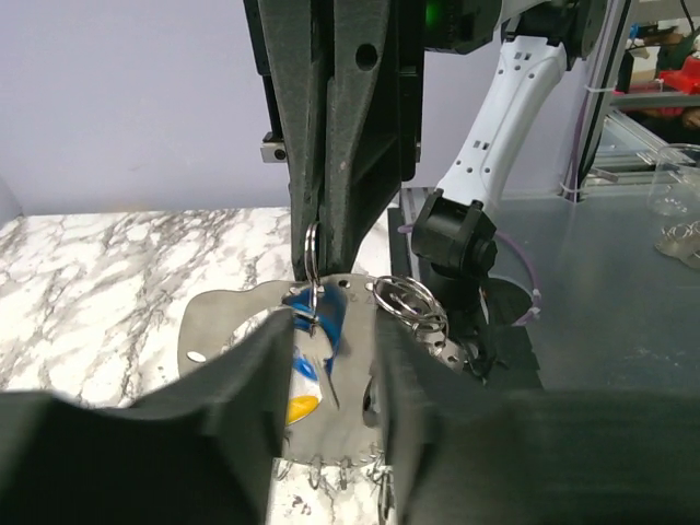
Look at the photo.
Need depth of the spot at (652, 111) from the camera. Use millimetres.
1111 mm

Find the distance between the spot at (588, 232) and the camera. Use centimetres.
66.7 cm

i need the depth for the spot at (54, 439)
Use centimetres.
3.6 cm

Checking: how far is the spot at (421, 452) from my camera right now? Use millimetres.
60 mm

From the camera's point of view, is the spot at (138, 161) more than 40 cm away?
yep

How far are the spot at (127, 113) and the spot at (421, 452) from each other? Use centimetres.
81.7 cm

